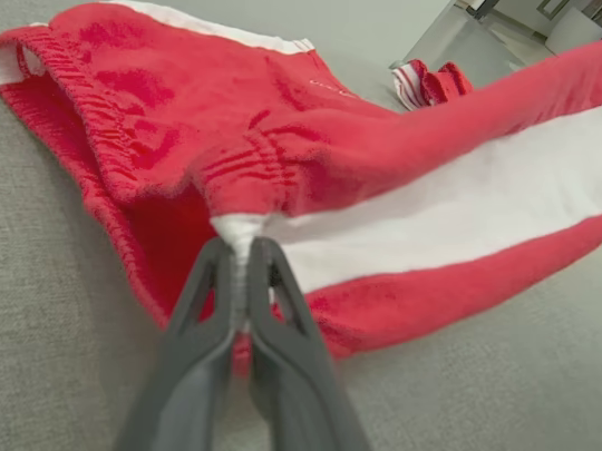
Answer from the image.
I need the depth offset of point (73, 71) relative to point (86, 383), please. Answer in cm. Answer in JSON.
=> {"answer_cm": 4.2}
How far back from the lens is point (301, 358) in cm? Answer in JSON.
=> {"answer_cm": 7.8}
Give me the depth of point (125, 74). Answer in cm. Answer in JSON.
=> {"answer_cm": 20.1}
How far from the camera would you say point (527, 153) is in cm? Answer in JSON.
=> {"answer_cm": 20.1}
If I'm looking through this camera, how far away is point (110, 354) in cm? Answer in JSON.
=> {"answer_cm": 16.2}
